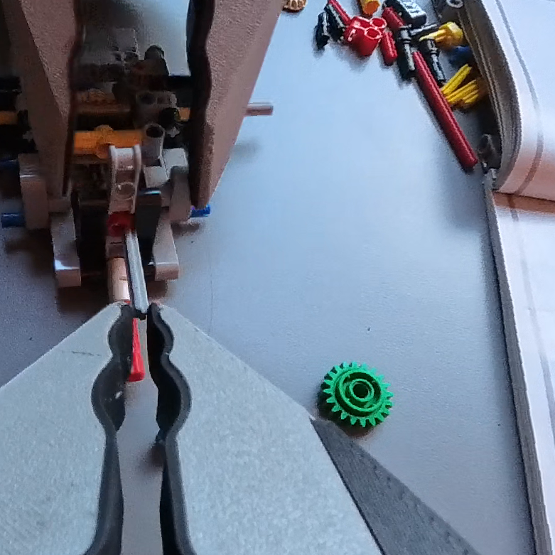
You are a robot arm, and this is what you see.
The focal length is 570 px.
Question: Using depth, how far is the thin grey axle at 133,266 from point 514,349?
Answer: 13.0 centimetres

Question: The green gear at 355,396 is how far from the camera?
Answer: 18.5 centimetres

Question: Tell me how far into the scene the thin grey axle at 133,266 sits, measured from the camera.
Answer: 16.2 centimetres

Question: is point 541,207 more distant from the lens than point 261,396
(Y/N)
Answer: Y

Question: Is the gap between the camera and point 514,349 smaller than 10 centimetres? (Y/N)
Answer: N

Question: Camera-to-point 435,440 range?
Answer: 18.8 centimetres

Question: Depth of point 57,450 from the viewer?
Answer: 8.0 centimetres

